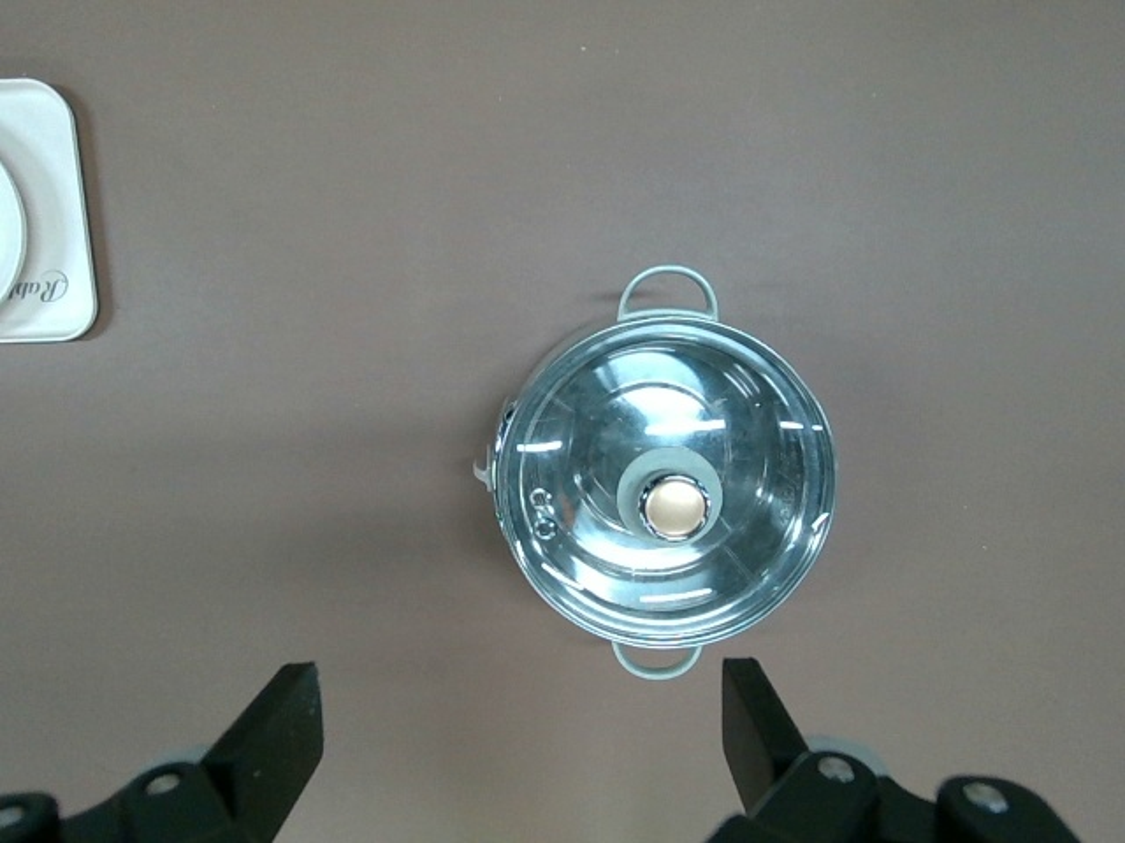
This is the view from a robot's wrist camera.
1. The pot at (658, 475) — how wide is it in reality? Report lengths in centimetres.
24.1 cm, roughly.
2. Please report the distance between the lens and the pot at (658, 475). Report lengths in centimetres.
It's about 44.3 cm away.
